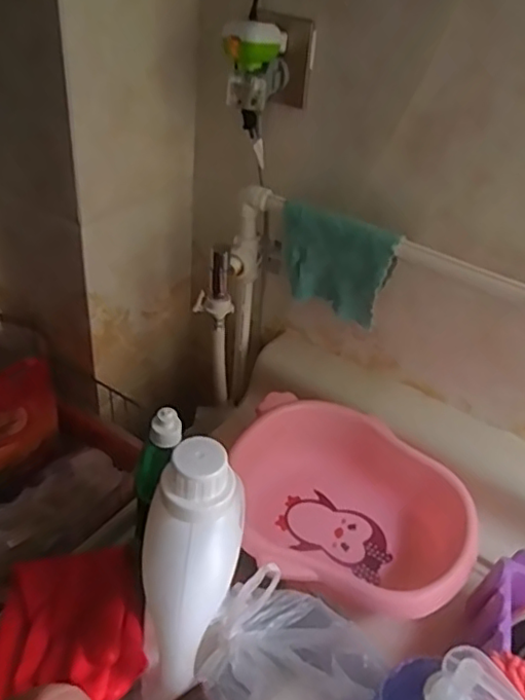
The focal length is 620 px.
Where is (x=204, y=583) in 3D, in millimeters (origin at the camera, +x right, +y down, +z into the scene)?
(-46, 187, 488)

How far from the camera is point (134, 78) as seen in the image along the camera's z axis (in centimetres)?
70.5

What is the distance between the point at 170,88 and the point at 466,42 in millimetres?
339

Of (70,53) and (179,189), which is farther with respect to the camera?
(179,189)

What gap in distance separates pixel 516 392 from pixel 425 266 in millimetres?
194

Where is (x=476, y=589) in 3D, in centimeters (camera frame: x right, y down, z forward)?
(23.8, 26.6, 67.4)

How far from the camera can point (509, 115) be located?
0.62 metres

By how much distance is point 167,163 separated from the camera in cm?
80.7

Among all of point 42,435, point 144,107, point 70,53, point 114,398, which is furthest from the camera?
point 114,398

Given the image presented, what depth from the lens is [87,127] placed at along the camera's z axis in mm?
678

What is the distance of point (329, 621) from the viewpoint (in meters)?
0.57

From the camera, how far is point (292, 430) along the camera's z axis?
0.79 meters

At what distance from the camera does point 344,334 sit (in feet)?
2.83

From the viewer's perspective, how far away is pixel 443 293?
0.74 metres

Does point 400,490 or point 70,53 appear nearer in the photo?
point 70,53

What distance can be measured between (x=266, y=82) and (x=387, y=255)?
240 mm

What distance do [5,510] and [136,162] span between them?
0.44m

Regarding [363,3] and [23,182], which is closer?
[363,3]

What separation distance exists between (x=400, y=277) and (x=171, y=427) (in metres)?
0.34

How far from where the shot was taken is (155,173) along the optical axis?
0.80 metres

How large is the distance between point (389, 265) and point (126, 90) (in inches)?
13.90

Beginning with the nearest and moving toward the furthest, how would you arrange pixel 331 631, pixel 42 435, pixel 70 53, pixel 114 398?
1. pixel 331 631
2. pixel 70 53
3. pixel 42 435
4. pixel 114 398

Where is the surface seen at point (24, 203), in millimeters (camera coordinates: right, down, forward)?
(-322, -198, 848)
